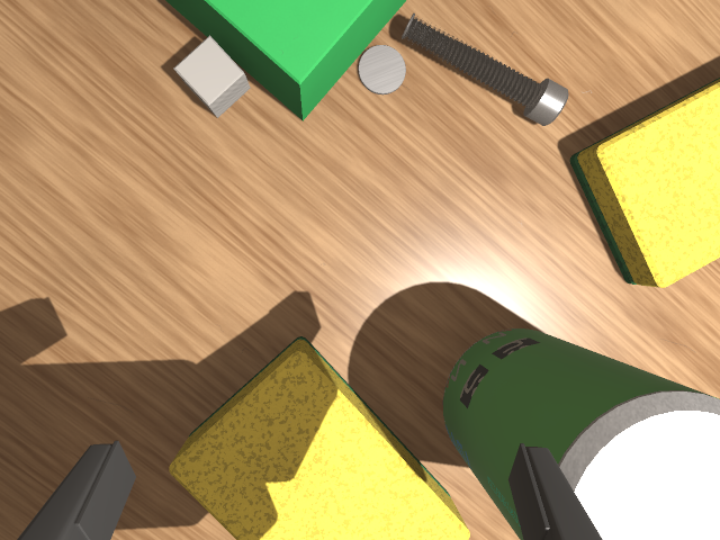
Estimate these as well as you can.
Prompt: What's the z-distance of the coin at 381,70 from the camera?
Response: Approx. 22.3cm

Prompt: Could you work out the distance between the coin at 381,70 and the block at 213,77?
Response: Approx. 7.6cm

Prompt: What distance is pixel 18,203 from the camera at?
Response: Approx. 21.3cm

Prompt: I'd like to know which is nearer the camera: the bolt at 492,72 or the can at 593,431.
Response: The can

Prompt: Estimate how far from the lens the sponge at 311,462 is.
Response: Approx. 19.6cm

Prompt: How far into the scene is the block at 213,77, counting from the camera?
Response: Approx. 19.9cm

Prompt: What's the camera depth reading for pixel 212,187?
Response: Approx. 22.0cm

